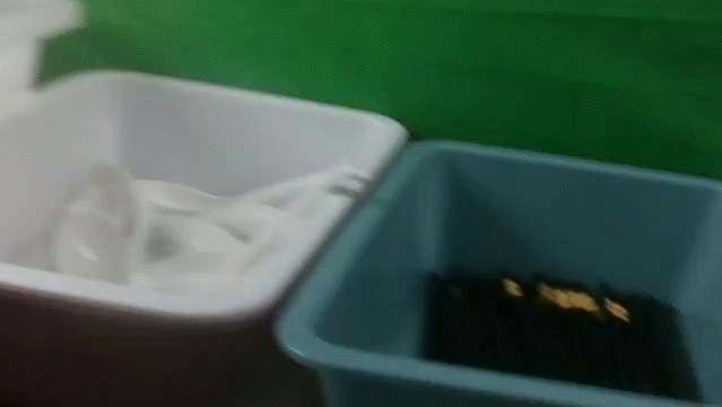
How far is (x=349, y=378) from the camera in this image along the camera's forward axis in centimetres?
40.6

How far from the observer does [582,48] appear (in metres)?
0.64

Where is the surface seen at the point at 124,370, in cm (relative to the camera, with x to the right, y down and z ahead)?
(-10.2, 7.3, 46.1)

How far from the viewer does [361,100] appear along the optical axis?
0.71 meters

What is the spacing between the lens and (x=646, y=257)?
0.64 meters

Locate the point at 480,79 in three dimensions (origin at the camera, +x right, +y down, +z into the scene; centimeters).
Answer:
(7.9, -8.2, 67.2)

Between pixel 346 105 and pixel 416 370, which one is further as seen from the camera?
pixel 346 105

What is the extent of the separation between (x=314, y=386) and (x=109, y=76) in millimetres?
298

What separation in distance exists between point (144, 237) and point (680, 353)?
1.074 feet

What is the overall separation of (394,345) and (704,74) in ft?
0.85

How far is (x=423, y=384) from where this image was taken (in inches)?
15.39

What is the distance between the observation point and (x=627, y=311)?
62.3cm

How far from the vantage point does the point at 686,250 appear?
63.1cm

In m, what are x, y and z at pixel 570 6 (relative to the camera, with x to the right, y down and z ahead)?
(0.130, -0.123, 0.634)

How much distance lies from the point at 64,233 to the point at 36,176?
0.169 feet

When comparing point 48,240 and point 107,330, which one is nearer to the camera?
point 107,330

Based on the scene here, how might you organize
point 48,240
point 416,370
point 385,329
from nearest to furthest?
point 416,370 < point 385,329 < point 48,240

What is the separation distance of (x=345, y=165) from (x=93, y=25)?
0.843 ft

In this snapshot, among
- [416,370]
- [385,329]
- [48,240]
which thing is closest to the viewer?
[416,370]

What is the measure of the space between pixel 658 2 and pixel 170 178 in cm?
35.1

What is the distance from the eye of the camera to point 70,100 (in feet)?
2.26

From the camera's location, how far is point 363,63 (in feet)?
2.29

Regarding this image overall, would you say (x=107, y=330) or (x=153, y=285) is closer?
(x=107, y=330)
